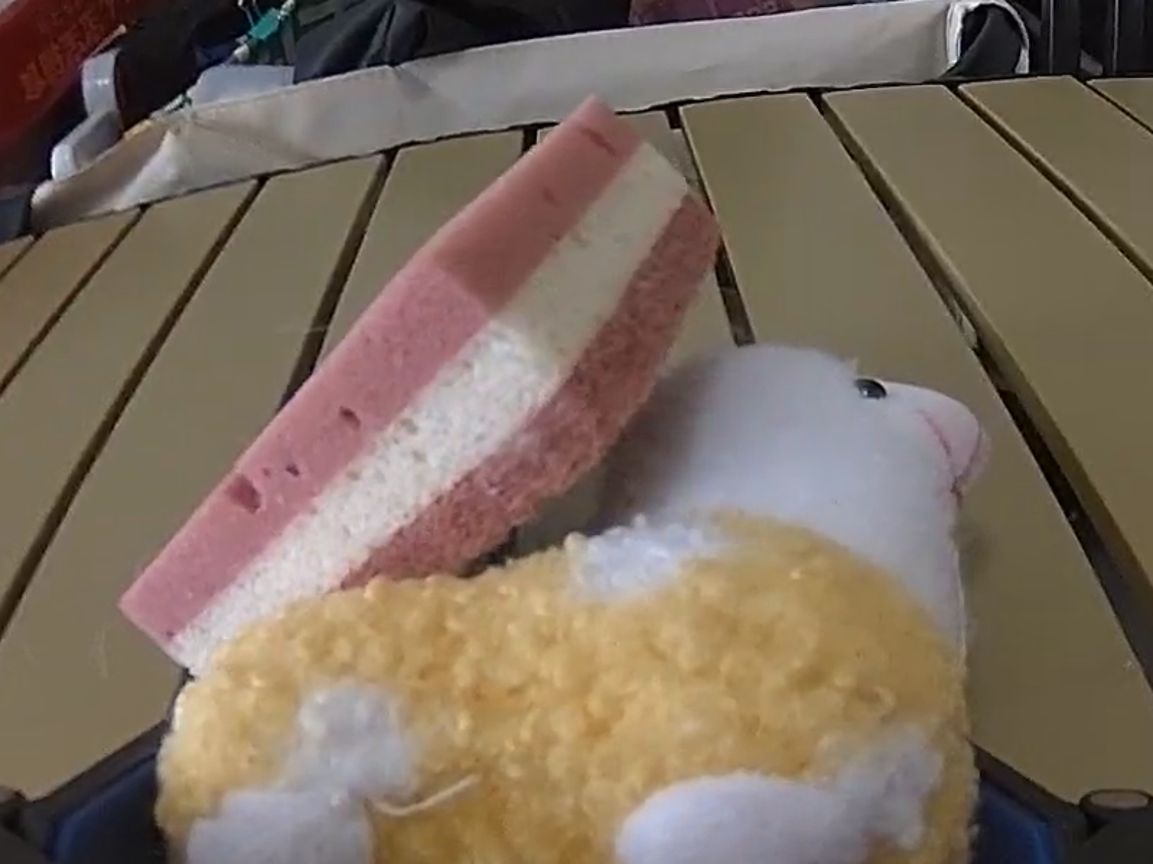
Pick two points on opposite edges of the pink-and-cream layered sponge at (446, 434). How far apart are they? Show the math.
True span ≈ 3.2 cm
Opposite edges: (342, 339), (537, 517)
Span in the image = sqrt((537 - 342)^2 + (517 - 339)^2) = 264 px
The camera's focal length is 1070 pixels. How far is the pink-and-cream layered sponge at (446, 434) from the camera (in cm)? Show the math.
Distance = focal length * true span / span in the image = 1070 * 3.2 / 264 = 13.0 cm
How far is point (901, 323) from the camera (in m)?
0.262
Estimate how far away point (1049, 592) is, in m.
0.178
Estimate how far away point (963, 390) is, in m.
0.235
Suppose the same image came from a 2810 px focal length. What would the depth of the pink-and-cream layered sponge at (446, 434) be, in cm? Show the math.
Distance = focal length * true span / span in the image = 2810 * 3.2 / 264 = 34.1 cm
